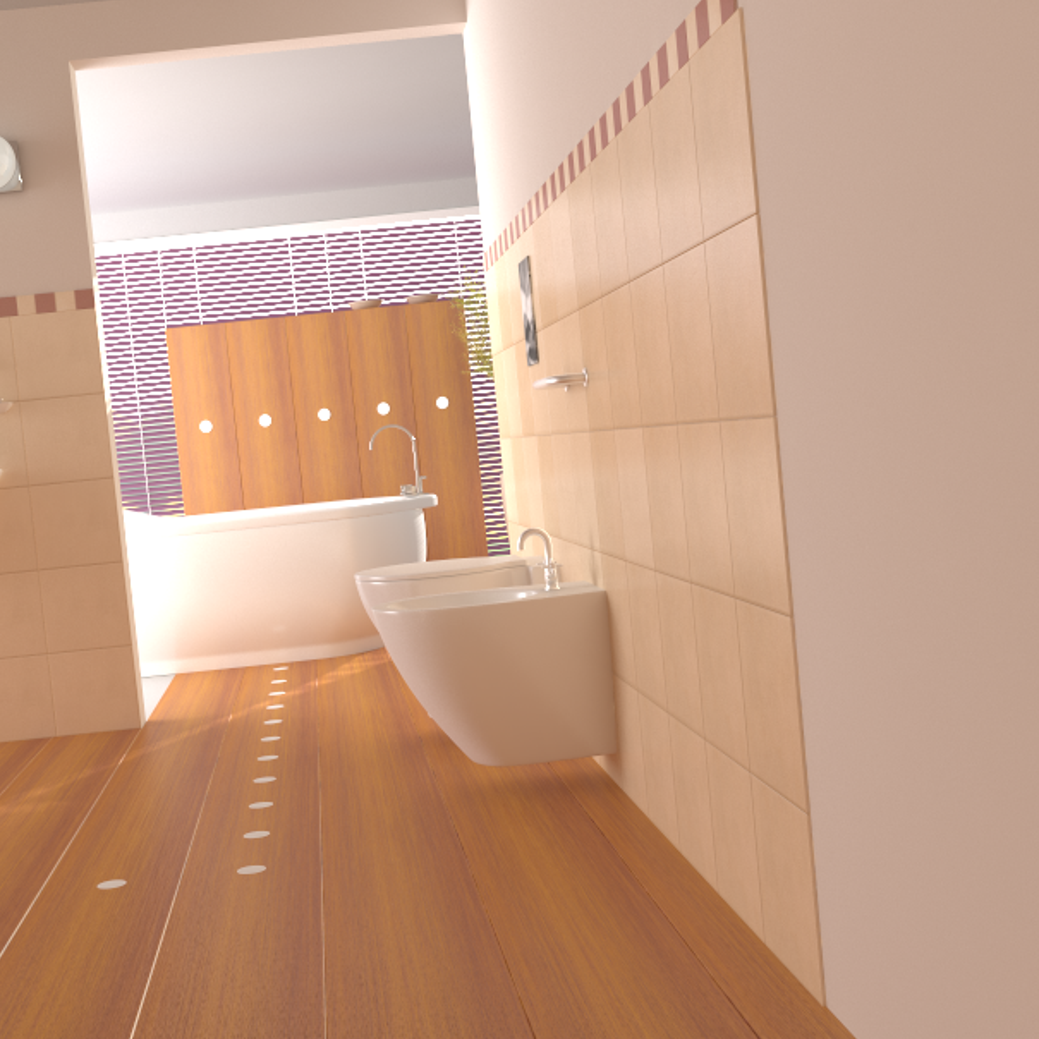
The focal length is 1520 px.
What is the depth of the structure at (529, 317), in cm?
403.4
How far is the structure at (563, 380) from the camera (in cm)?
344.3
